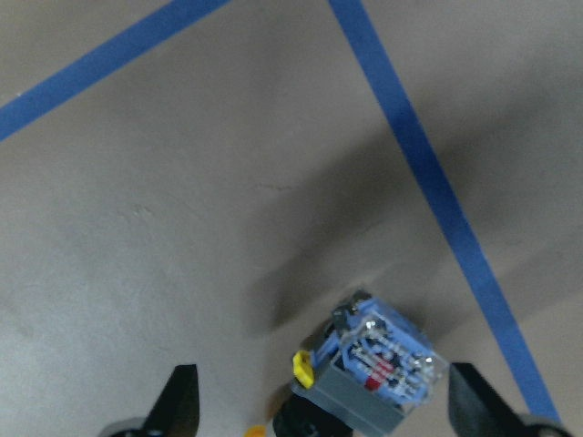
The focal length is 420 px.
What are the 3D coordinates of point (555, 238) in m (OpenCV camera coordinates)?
(0.097, 0.008, 0.158)

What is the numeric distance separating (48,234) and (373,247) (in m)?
0.125

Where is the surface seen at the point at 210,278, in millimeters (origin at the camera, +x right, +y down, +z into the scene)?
(-33, 23, 164)

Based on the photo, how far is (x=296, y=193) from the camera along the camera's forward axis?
15.7 cm

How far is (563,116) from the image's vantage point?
0.150 meters

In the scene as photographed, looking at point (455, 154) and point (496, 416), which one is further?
point (455, 154)

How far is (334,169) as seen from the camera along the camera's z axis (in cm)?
15.5

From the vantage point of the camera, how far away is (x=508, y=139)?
0.152 metres

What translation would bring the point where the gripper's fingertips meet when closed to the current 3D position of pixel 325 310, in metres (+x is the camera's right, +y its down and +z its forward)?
(0.000, -0.022, 0.005)

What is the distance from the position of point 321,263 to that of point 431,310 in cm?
4.7

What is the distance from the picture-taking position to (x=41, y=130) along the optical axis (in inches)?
6.12

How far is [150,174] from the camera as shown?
157mm

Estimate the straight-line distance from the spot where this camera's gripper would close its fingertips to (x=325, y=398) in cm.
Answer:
2.0

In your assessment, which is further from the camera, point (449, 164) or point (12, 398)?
point (12, 398)

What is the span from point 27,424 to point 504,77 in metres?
0.234

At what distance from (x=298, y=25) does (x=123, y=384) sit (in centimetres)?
15.6

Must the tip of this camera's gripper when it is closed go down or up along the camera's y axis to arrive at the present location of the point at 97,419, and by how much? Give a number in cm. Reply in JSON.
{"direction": "down", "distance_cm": 2.6}

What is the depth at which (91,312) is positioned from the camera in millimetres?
168

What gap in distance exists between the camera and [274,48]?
5.83 inches

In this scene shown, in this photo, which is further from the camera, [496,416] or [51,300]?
[51,300]

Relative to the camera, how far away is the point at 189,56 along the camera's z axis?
0.490ft

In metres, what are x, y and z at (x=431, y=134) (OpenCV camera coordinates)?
(0.049, -0.030, 0.152)

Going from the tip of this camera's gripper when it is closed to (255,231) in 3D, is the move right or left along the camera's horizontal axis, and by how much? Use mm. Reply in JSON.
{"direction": "left", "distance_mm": 27}

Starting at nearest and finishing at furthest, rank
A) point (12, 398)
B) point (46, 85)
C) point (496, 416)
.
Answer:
point (496, 416), point (46, 85), point (12, 398)

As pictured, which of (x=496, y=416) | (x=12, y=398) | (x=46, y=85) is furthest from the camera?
(x=12, y=398)

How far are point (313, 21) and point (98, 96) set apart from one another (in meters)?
0.082
